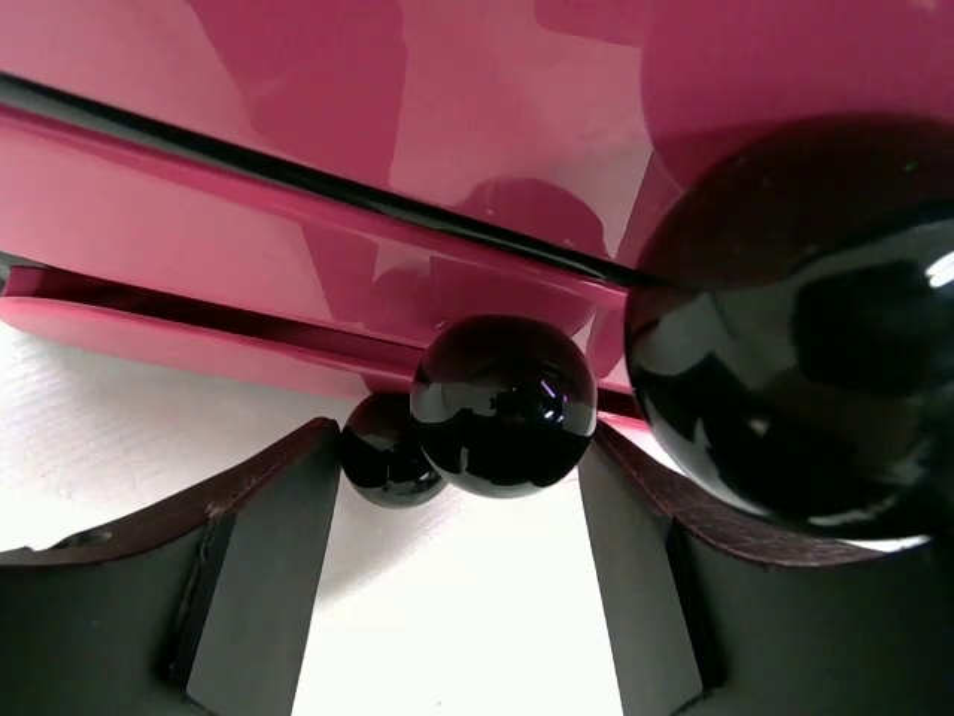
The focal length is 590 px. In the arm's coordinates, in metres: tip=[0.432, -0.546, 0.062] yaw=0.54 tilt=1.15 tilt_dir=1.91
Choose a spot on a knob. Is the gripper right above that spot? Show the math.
Knob: pixel (504, 404)
Spot straight below the gripper: (458, 429)
Gap right in the picture: about -0.017 m (measured parallel to the ground, though from here the point appears right of the landing spot)
Gap up in the picture: about -0.003 m
Picture right, in the arm's axes = (cos(yaw), sin(yaw)) = (cos(0.54), sin(0.54)) = (0.858, 0.514)
Picture up, in the arm's axes = (-sin(yaw), cos(yaw)) = (-0.514, 0.858)
Move = gap right * picture right + gap up * picture up = -0.017 * (0.858, 0.514) + (-0.003) * (-0.514, 0.858) = (-0.013, -0.011) m
Goal = tip + move = (0.432, -0.546) + (-0.013, -0.011) = (0.419, -0.557) m
Distance to move = sqrt((-0.013)^2 + (-0.011)^2) = 0.017 m
Lined up (within 0.02 m)? 0.017 < 0.02, so yes
